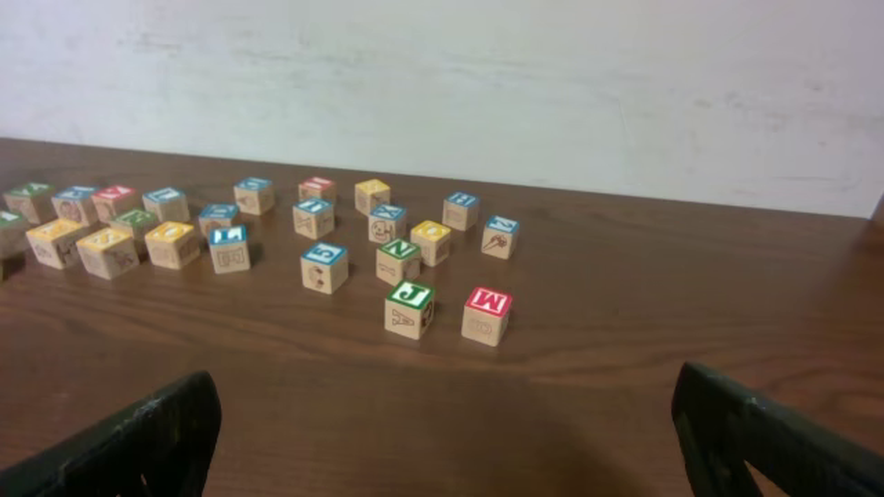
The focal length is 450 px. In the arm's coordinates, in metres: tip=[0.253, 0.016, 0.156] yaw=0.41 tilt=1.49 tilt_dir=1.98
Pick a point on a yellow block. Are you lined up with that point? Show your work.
Yellow block: at (431, 229)
Where the gripper would land if lowered straight down: below the picture
Offset right in the picture ≈ -0.003 m
Offset up in the picture ≈ 0.322 m
Picture right, in the arm's axes = (cos(yaw), sin(yaw)) = (cos(0.41), sin(0.41)) = (0.917, 0.399)
Picture up, in the arm's axes = (-sin(yaw), cos(yaw)) = (-0.399, 0.917)
Move = offset right * picture right + offset up * picture up = -0.003 * (0.917, 0.399) + 0.322 * (-0.399, 0.917) = (-0.131, 0.294) m
Target = tip + move = (0.253, 0.016) + (-0.131, 0.294) = (0.122, 0.310) m
Length of the move = sqrt((-0.131)^2 + 0.294^2) = 0.322 m
Lined up (within 0.02 m)? 0.322 >= 0.02, so no
